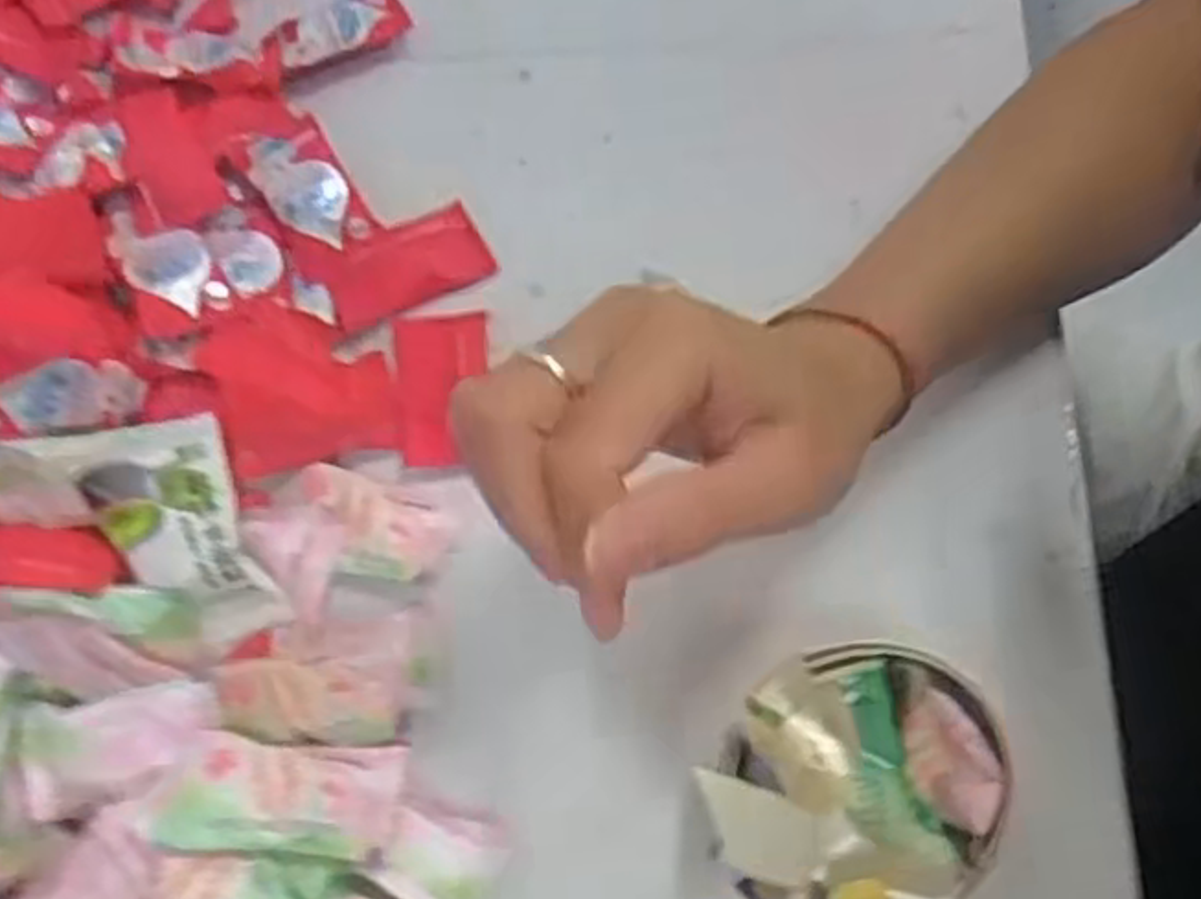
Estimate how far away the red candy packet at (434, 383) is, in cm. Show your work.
Opposite edges: (438, 314), (450, 468)
Actual size ≈ 5.5 cm
Size in pixels = √((450 − 438)² + (468 − 314)²) = 154 px
Focal length ≈ 1200 px
Distance from the camera = focal length × actual size ÷ size in pixels = 1200 × 5.5 ÷ 154 = 42.9 cm
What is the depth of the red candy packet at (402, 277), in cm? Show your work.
Opposite edges: (331, 300), (482, 236)
Actual size ≈ 6.1 cm
Size in pixels = √((482 − 331)² + (300 − 236)²) = 164 px
Distance from the camera = focal length × actual size ÷ size in pixels = 1200 × 6.1 ÷ 164 = 44.6 cm
